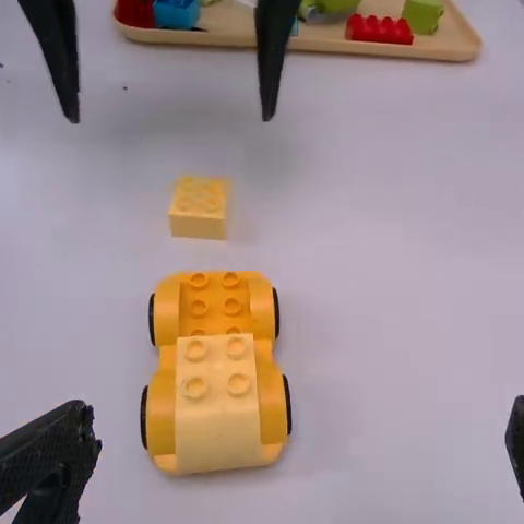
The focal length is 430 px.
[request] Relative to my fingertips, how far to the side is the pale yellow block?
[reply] 1.2 inches to the left
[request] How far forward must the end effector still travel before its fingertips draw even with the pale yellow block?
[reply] 2.1 inches
